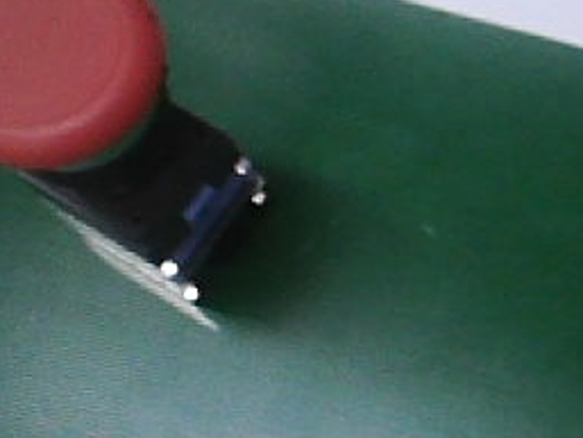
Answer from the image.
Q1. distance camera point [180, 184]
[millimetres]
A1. 210

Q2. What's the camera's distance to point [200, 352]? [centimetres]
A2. 24.1

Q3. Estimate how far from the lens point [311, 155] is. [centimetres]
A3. 25.2

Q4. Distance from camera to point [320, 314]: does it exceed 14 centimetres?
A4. yes

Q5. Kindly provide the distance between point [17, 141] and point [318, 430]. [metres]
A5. 0.093

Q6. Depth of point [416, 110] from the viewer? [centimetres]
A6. 25.2

